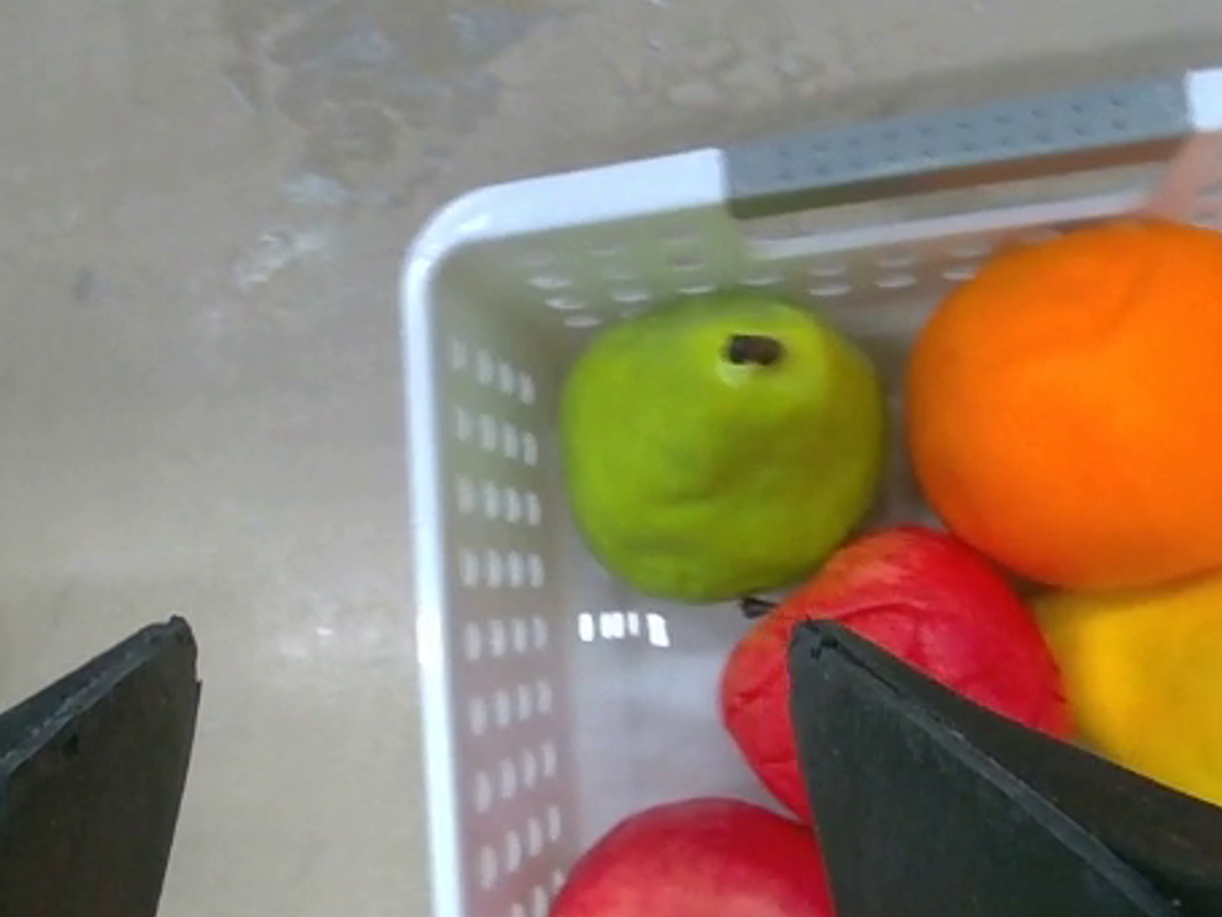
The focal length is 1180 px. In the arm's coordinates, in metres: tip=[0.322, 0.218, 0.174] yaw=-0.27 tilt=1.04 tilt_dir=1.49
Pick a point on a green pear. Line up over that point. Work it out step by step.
Green pear: pixel (717, 390)
Spot straight below the gripper: (682, 682)
Error right in the picture ≈ 0.023 m
Error up in the picture ≈ 0.050 m
Picture right, in the arm's axes = (cos(yaw), sin(yaw)) = (cos(-0.27), sin(-0.27)) = (0.964, -0.267)
Picture up, in the arm's axes = (-sin(yaw), cos(yaw)) = (0.267, 0.964)
Move = error right × picture right + error up × picture up = 0.023 × (0.964, -0.267) + 0.050 × (0.267, 0.964) = (0.036, 0.042) m
Target = tip + move = (0.322, 0.218) + (0.036, 0.042) = (0.358, 0.260) m
Length of the move = √(0.036² + 0.042²) = 0.055 m
Lined up to begin with (within 0.02 m)? 0.055 ≥ 0.02, so no
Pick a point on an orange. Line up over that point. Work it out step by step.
Orange: pixel (1117, 377)
Spot straight below the gripper: (682, 682)
Error right in the picture ≈ 0.091 m
Error up in the picture ≈ 0.051 m
Picture right, in the arm's axes = (cos(yaw), sin(yaw)) = (cos(-0.27), sin(-0.27)) = (0.964, -0.267)
Picture up, in the arm's axes = (-sin(yaw), cos(yaw)) = (0.267, 0.964)
Move = error right × picture right + error up × picture up = 0.091 × (0.964, -0.267) + 0.051 × (0.267, 0.964) = (0.101, 0.025) m
Target = tip + move = (0.322, 0.218) + (0.101, 0.025) = (0.423, 0.243) m
Length of the move = √(0.101² + 0.025²) = 0.104 m
Lined up to begin with (within 0.02 m)? 0.104 ≥ 0.02, so no
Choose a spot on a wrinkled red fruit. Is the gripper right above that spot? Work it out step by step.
Wrinkled red fruit: pixel (909, 588)
Spot straight below the gripper: (682, 682)
Error right in the picture ≈ 0.053 m
Error up in the picture ≈ 0.017 m
Picture right, in the arm's axes = (cos(yaw), sin(yaw)) = (cos(-0.27), sin(-0.27)) = (0.964, -0.267)
Picture up, in the arm's axes = (-sin(yaw), cos(yaw)) = (0.267, 0.964)
Move = error right × picture right + error up × picture up = 0.053 × (0.964, -0.267) + 0.017 × (0.267, 0.964) = (0.056, 0.002) m
Target = tip + move = (0.322, 0.218) + (0.056, 0.002) = (0.378, 0.220) m
Length of the move = √(0.056² + 0.002²) = 0.056 m
Lined up (within 0.02 m)? 0.056 ≥ 0.02, so no
